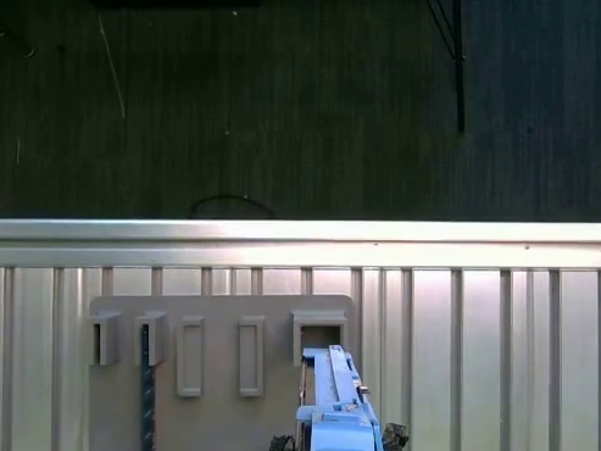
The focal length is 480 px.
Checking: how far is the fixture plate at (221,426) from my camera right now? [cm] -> 36.2
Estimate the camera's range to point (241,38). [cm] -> 127.7
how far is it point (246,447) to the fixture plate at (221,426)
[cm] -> 2.6
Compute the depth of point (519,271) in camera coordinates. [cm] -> 38.2
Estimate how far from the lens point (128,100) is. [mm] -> 1265
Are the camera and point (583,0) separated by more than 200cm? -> No
